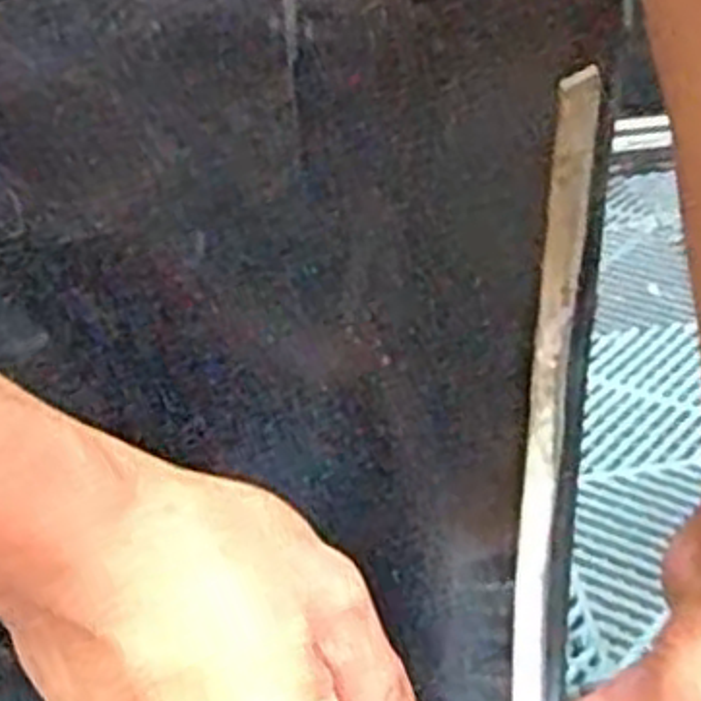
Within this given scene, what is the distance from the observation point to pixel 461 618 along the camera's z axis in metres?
0.36

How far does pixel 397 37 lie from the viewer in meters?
0.32

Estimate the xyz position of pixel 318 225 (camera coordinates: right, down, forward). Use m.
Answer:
(-0.009, -0.034, 0.343)

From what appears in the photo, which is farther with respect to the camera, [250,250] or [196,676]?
[250,250]

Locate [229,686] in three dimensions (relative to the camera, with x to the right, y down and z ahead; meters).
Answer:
(-0.029, 0.082, 0.295)

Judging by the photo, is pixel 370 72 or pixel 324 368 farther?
pixel 324 368

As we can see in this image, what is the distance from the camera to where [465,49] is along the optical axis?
1.054 ft

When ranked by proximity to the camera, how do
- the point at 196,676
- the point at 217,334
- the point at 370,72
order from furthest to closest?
the point at 217,334 → the point at 370,72 → the point at 196,676

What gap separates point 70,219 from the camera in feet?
1.13

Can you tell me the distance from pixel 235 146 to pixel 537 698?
18.0 cm

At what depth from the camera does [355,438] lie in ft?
1.19

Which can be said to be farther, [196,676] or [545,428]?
[545,428]

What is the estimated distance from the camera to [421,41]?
0.32m

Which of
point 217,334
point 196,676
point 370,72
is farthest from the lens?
point 217,334

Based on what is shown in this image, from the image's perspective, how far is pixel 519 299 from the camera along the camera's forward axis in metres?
0.34

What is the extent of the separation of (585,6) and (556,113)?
0.089 feet

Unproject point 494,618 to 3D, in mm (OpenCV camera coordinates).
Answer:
(43, 80, 362)

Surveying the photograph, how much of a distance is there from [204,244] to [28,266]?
4.9cm

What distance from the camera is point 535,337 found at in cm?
34.6

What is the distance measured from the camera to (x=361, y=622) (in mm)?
325

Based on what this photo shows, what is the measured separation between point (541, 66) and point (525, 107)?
1.1cm

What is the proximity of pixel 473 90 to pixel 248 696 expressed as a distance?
0.541 feet

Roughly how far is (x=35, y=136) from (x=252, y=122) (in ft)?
0.19
